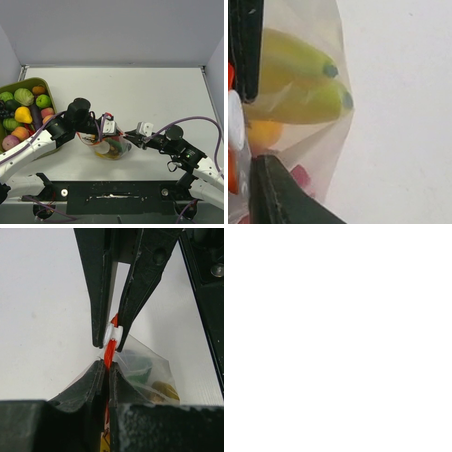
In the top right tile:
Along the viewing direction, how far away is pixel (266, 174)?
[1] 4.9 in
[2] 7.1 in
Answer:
[1] 4.9 in
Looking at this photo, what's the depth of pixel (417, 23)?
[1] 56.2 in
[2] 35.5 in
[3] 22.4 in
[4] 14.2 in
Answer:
[3] 22.4 in
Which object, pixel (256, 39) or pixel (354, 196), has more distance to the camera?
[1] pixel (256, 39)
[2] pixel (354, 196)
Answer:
[2] pixel (354, 196)
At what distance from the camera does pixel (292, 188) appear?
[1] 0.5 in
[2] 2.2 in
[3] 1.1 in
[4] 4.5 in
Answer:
[4] 4.5 in
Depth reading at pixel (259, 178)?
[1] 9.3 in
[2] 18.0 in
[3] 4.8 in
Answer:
[3] 4.8 in
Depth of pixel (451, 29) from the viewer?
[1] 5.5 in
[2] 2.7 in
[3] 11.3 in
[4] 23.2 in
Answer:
[4] 23.2 in
